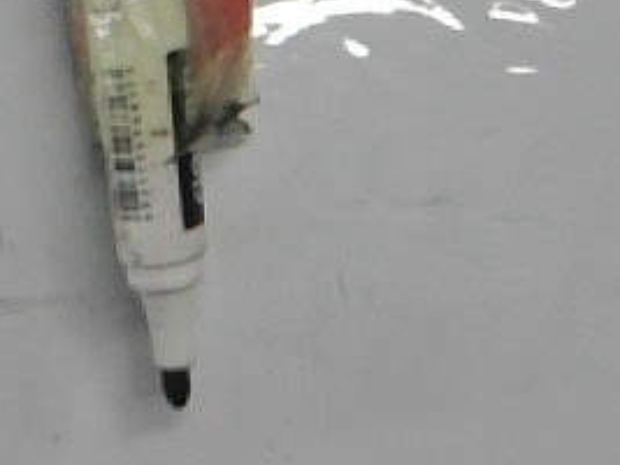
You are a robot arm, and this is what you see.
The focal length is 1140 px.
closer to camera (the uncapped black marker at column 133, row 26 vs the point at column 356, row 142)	uncapped black marker at column 133, row 26
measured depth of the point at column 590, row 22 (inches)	8.0
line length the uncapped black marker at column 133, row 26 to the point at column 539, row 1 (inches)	2.9
